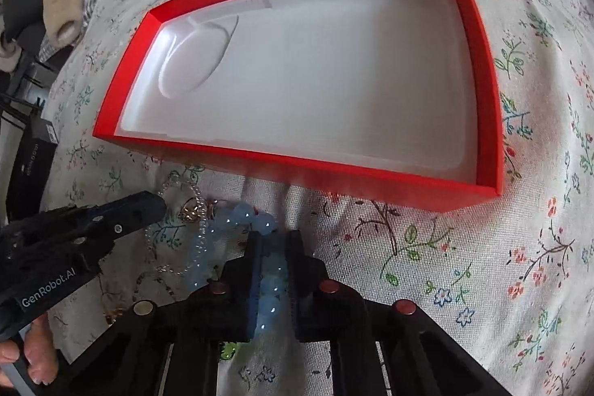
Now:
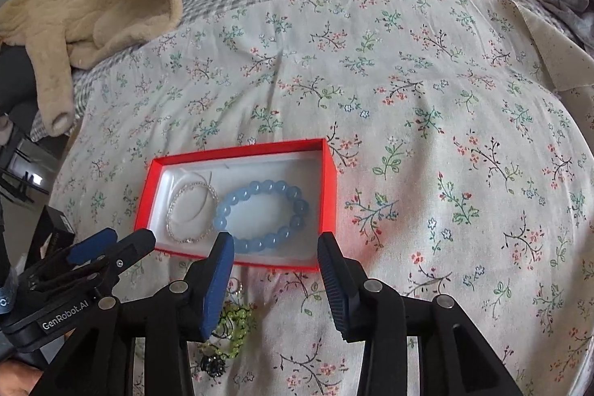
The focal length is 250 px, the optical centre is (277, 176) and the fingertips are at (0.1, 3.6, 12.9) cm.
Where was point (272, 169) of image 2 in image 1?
[355, 8]
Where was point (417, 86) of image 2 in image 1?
out of view
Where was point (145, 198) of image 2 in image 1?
[126, 66]
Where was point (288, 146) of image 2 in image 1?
out of view
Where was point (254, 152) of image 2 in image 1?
out of view
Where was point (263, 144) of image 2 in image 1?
out of view
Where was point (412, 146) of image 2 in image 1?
[532, 49]
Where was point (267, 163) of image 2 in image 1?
out of view
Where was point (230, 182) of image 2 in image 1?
[272, 28]
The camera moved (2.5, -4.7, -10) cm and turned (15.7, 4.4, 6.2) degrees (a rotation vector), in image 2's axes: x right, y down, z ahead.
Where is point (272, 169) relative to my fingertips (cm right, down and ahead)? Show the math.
Same point in image 1: (355, 8)
Lens distortion: too large to triangulate
Estimated depth ≈ 20.4 cm
Right of the camera = (x - centre x) * depth / focal length = (272 - 277) * 20.4 / 250 = -0.4 cm
Down from the camera = (y - centre y) * depth / focal length = (169 - 176) * 20.4 / 250 = -0.6 cm
From the fingertips = (right, down, depth) - fingertips = (-0.4, -0.6, 20.4) - (0.1, 3.6, 12.9) = (-0.5, -4.2, 7.5) cm
Would closing now pinch that exact spot? no
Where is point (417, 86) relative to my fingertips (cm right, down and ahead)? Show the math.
Same point in image 1: out of view, so can't triangulate
Estimated depth ≈ 23.9 cm
Right of the camera ≈ 15.9 cm
Down from the camera ≈ -10.2 cm
From the fingertips = (right, down, depth) - fingertips = (15.9, -10.2, 23.9) - (0.1, 3.6, 12.9) = (15.8, -13.8, 11.0) cm
Would closing now pinch that exact spot? no
